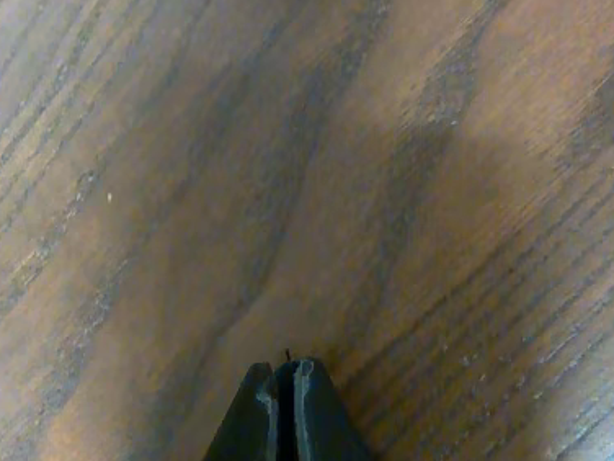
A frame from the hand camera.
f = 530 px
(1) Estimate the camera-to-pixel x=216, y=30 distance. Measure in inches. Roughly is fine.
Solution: The depth is 4 inches.
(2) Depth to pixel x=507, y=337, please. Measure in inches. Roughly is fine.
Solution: Close to 4 inches.
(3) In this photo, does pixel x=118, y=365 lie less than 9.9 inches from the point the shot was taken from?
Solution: yes
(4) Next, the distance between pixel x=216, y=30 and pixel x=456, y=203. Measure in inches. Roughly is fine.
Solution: Approximately 2 inches.
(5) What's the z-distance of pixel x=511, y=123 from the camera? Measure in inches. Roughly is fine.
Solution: Around 4 inches.
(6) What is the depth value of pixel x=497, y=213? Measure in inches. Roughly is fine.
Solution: The camera is 4 inches from pixel x=497, y=213.
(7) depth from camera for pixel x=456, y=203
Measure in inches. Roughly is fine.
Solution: Around 4 inches.
